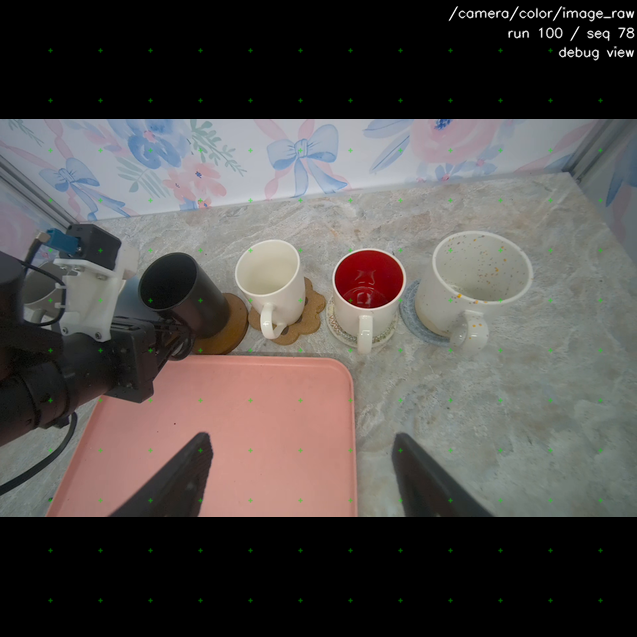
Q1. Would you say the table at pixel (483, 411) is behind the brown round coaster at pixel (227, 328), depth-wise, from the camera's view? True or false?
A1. False

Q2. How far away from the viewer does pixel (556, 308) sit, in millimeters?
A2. 293

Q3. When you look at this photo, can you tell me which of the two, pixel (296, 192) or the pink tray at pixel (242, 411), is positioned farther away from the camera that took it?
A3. pixel (296, 192)

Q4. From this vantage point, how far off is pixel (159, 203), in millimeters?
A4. 572

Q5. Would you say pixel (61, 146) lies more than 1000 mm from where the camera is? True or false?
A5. False

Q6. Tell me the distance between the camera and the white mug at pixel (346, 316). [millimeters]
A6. 276

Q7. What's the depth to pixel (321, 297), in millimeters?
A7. 360

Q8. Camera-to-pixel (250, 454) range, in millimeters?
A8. 277

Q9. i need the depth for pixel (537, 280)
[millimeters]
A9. 314

